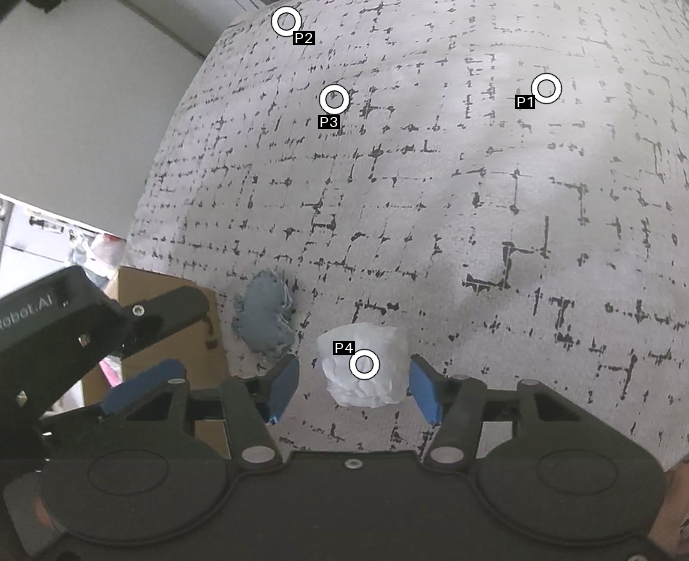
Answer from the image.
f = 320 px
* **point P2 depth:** 30.5 centimetres
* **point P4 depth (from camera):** 14.9 centimetres
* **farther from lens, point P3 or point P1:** point P3
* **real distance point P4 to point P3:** 21.8 centimetres
